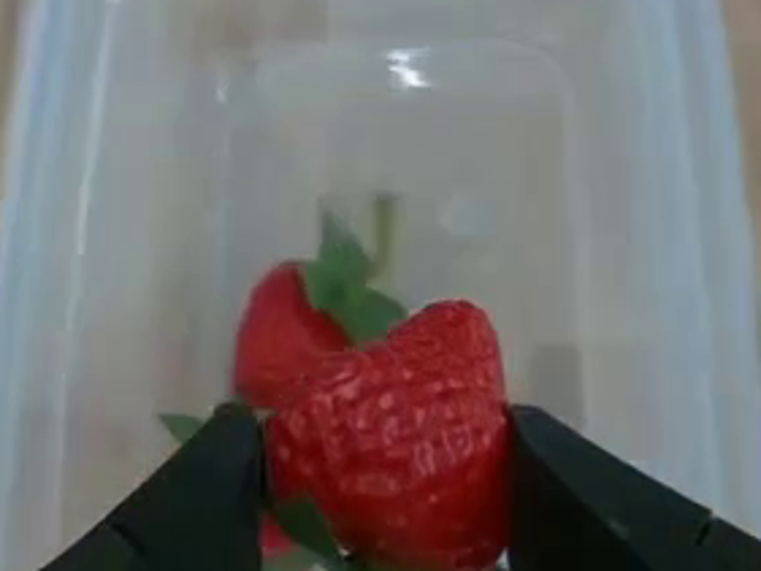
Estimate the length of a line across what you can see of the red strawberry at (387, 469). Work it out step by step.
True span ≈ 2.7 cm
Endpoints: (387, 334), (387, 561)
Span in pixels = 561 - 334 = 227 px
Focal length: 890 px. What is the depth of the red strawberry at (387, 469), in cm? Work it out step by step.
Distance from the camera = focal length · true span / span in pixels = 890 · 2.7 / 227 = 10.6 cm
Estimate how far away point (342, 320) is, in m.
0.164
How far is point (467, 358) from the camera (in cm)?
10.6
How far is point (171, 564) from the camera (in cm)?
6.7
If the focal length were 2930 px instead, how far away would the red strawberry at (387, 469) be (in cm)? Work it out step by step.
Distance from the camera = focal length · true span / span in pixels = 2930 · 2.7 / 227 = 34.9 cm
